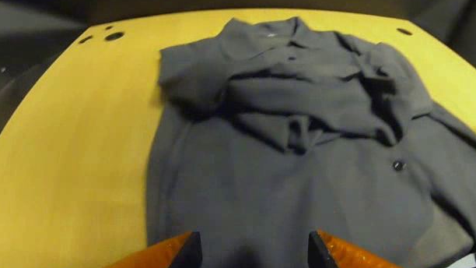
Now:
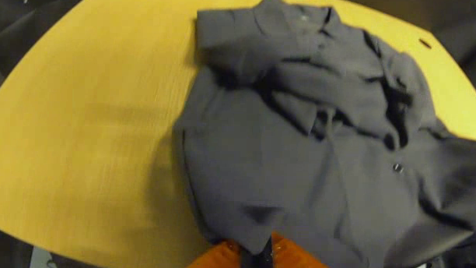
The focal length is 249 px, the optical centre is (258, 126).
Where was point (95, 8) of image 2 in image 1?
[66, 67]
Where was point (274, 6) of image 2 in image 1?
[237, 30]
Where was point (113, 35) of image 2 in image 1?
[83, 90]
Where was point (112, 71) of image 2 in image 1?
[84, 125]
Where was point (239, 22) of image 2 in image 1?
[201, 53]
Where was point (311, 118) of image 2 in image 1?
[284, 133]
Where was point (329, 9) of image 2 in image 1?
[295, 20]
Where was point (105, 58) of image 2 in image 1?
[77, 113]
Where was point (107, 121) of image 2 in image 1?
[82, 175]
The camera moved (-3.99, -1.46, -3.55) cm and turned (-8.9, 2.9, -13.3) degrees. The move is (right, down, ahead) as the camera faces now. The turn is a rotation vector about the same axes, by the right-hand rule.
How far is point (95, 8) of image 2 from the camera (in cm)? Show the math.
In image 1: (66, 67)
Lens distortion: too large to triangulate
Depth by eye ~ 39.9 cm
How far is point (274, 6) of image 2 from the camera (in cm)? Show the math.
In image 1: (237, 30)
Lens distortion: too large to triangulate
Depth by eye ~ 48.2 cm
